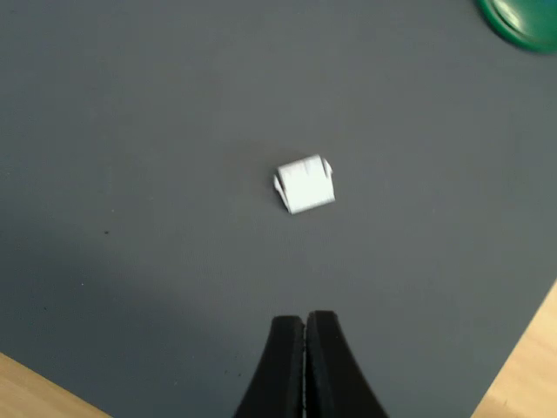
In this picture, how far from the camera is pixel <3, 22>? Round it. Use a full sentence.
The picture puts pixel <3, 22> at a depth of 0.27 meters.
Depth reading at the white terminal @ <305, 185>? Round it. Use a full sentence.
The white terminal @ <305, 185> sits 0.28 meters from the camera.
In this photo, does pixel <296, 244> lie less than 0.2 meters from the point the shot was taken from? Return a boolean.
False
